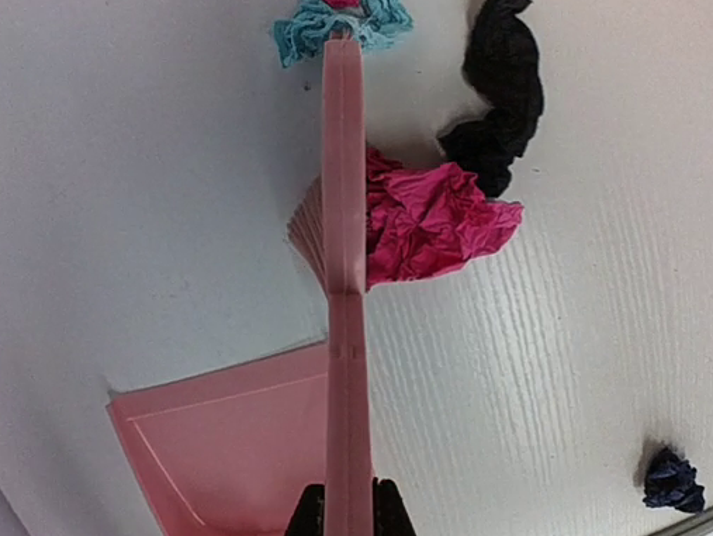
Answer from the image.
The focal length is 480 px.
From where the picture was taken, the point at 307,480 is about 255 mm away.
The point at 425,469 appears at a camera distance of 251 mm.
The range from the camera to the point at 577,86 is 200 mm.
